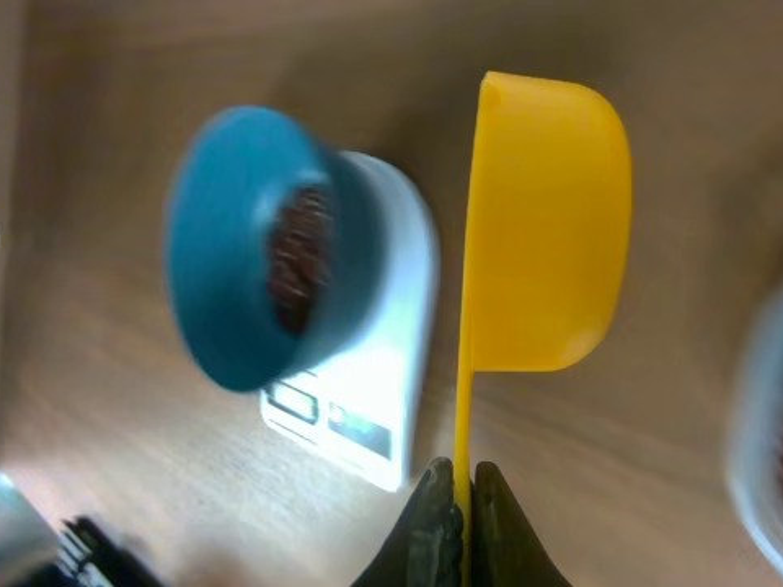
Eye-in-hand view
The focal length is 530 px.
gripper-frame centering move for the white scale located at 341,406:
Left: 9cm and down: 16cm.
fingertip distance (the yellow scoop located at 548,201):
5cm.
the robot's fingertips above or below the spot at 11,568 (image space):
Above.
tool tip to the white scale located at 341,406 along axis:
24cm.
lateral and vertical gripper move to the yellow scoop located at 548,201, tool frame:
Right: 1cm and up: 4cm.
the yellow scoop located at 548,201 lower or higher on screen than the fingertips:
Higher.
